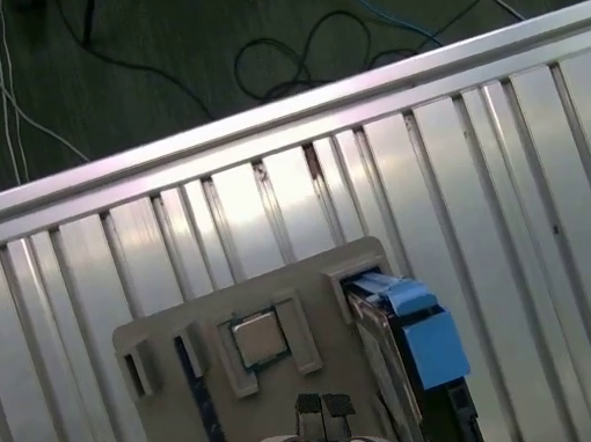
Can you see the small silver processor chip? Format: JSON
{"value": true}
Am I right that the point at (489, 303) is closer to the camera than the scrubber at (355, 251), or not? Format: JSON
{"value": null}
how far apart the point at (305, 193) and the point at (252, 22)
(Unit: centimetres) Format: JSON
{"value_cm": 101.2}
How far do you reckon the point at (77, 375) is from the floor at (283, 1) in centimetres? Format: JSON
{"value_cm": 113.3}
